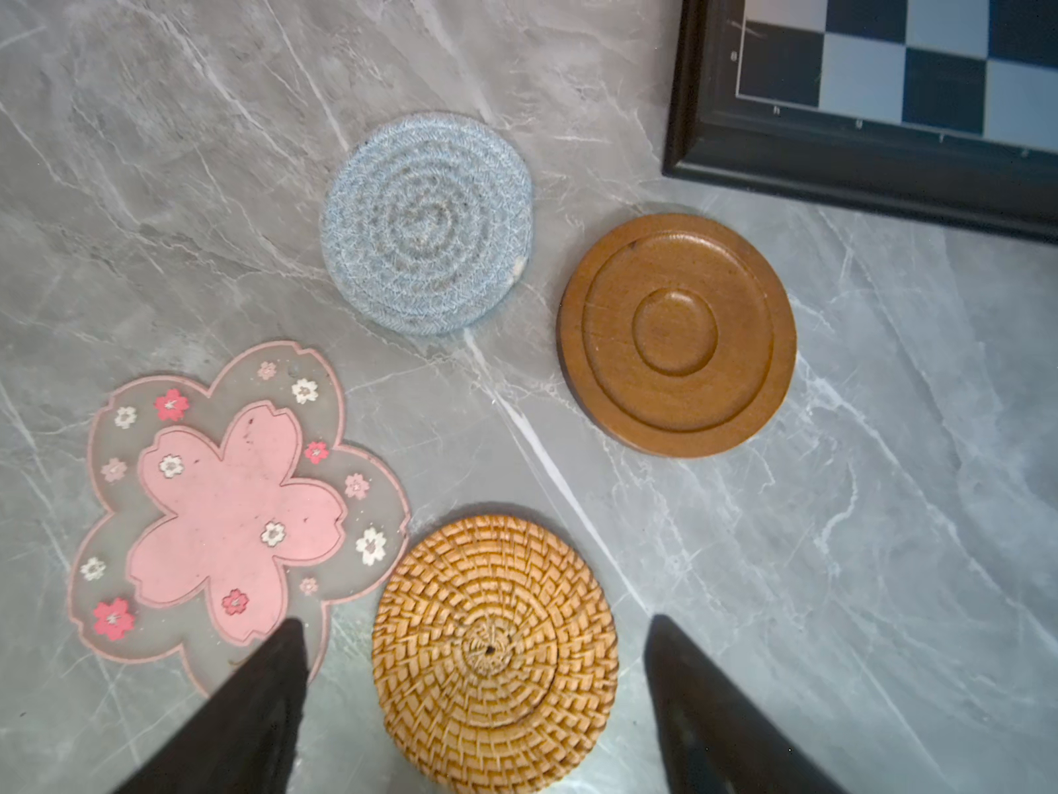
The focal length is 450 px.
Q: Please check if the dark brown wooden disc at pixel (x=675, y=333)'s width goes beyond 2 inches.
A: yes
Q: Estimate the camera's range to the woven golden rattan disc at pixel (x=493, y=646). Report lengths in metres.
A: About 0.196 metres.
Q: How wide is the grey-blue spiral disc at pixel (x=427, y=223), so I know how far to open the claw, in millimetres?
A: Roughly 103 millimetres.
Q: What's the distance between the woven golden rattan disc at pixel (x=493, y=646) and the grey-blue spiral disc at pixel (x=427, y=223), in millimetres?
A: They're about 187 millimetres apart.
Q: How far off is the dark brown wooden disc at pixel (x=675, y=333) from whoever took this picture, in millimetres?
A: Around 214 millimetres.
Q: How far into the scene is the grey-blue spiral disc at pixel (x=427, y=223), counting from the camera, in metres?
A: It's 0.222 metres away.
